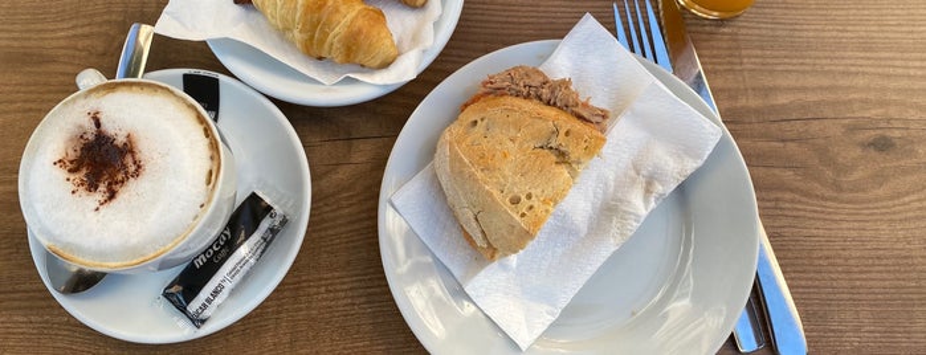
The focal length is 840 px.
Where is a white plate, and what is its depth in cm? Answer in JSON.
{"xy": [255, 167], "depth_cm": 47.8}
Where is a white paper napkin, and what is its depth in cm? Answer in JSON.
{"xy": [590, 203], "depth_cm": 48.9}
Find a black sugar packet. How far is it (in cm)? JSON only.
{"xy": [225, 260], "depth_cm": 45.2}
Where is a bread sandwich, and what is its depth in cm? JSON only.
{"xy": [515, 156], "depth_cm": 46.8}
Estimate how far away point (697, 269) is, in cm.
48.2
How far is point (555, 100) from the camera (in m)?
0.48
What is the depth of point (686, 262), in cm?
48.7
